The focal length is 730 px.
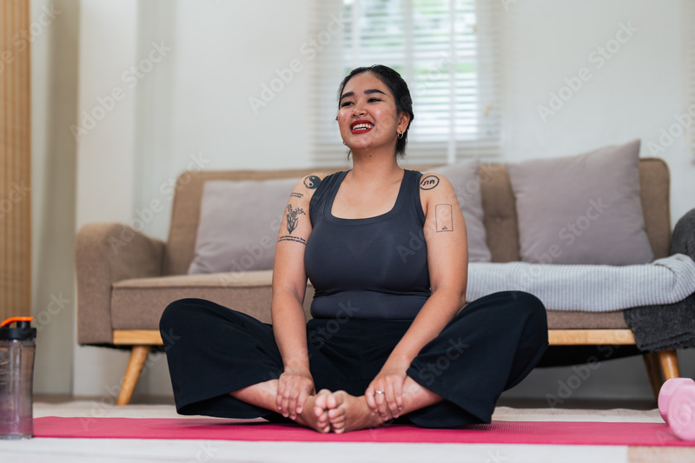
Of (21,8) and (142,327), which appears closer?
(142,327)

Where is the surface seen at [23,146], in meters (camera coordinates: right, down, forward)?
(-1.56, -0.41, 3.53)

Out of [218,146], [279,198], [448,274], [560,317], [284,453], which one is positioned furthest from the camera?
[218,146]

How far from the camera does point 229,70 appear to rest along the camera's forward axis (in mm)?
3770

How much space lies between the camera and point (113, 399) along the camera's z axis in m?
3.06

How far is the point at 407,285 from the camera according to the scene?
1712mm

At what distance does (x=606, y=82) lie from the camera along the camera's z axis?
3486 millimetres

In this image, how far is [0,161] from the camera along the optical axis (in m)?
3.36

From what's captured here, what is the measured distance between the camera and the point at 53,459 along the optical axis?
1.16 metres

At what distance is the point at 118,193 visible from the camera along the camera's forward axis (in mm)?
3457

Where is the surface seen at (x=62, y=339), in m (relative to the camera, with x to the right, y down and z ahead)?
(-1.41, 0.53, 3.62)

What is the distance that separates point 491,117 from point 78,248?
6.59 ft

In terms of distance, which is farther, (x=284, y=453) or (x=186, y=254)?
(x=186, y=254)

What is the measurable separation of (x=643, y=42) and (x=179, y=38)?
7.57 ft

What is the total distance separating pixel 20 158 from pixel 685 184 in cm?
313

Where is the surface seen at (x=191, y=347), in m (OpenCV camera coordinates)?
(-0.34, 0.25, 1.60)

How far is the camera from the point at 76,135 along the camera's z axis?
12.0 feet

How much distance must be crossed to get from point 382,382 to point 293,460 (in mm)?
373

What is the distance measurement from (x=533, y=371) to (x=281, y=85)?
1869mm

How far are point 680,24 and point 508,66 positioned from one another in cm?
81

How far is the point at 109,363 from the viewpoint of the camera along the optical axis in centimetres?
342

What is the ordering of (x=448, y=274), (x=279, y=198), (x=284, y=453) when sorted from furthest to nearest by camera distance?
(x=279, y=198) > (x=448, y=274) > (x=284, y=453)

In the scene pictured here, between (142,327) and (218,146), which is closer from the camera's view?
(142,327)
